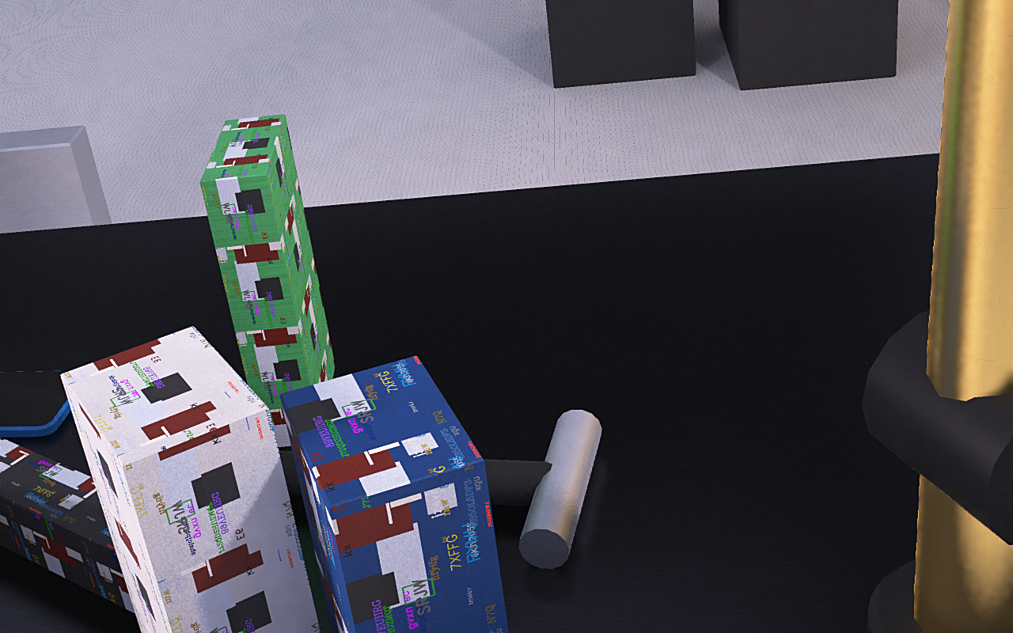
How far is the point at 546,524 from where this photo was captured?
722mm

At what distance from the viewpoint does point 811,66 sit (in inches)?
116.24

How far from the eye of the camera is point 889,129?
2.73m

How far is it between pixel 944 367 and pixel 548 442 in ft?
1.08

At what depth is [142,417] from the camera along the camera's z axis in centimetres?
58.6

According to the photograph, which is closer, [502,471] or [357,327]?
[502,471]

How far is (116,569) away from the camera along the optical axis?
28.50 inches

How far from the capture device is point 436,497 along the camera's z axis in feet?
1.84

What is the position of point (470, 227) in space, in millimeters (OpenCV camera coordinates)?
(-28, -70, 1098)

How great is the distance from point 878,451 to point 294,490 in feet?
1.09

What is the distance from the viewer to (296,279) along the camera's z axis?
0.83 metres

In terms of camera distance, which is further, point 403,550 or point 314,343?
point 314,343

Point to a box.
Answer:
[267,261]

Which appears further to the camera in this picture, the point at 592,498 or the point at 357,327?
the point at 357,327

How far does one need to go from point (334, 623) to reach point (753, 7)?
2.43 metres

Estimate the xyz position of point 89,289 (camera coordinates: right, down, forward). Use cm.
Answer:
(-32.3, -2.1, 107.6)

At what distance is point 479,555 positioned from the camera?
1.908 feet

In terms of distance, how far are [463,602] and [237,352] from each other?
42.3 cm
